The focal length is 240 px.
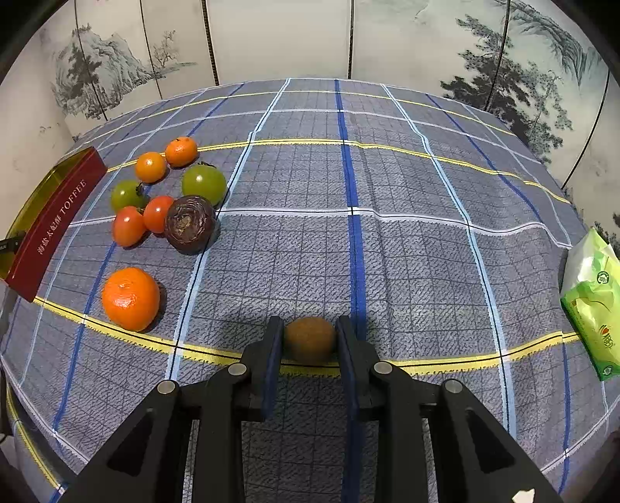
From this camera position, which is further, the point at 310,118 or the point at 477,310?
the point at 310,118

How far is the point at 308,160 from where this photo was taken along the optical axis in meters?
0.214

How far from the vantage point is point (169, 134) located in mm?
281

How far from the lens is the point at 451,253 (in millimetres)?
151

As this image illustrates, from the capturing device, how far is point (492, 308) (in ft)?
0.414

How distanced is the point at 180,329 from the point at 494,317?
0.205 metres

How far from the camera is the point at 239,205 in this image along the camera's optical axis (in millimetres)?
181

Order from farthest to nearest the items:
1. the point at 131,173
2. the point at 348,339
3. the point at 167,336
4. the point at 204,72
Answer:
the point at 204,72 → the point at 131,173 → the point at 167,336 → the point at 348,339

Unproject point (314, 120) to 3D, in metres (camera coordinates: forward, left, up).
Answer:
(0.269, -0.008, 0.185)

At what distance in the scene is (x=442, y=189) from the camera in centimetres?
19.2

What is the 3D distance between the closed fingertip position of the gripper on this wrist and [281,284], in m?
0.032

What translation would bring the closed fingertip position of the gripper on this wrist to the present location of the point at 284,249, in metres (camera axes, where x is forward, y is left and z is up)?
(0.027, 0.017, 0.045)

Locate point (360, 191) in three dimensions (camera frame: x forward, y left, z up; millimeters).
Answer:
(186, -43, 59)

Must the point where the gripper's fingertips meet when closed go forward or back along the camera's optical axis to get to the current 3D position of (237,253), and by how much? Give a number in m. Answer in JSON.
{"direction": "forward", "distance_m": 0.026}

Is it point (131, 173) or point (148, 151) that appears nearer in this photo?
point (131, 173)

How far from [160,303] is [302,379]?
0.104 meters

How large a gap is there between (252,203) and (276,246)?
0.049 metres

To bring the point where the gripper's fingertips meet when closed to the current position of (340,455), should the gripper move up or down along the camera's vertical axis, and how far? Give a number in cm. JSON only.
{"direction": "down", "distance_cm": 5.9}

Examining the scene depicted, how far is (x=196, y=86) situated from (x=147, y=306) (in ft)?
3.433

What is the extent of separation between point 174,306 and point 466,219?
233mm

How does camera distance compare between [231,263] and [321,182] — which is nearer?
[231,263]

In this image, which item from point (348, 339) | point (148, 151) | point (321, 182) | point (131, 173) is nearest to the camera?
point (348, 339)

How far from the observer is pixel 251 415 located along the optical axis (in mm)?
63

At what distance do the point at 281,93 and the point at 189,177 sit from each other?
0.307m

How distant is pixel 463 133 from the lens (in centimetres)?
27.7

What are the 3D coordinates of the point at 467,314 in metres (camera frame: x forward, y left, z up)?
(0.126, -0.102, -0.033)

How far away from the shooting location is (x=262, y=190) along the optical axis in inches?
7.49
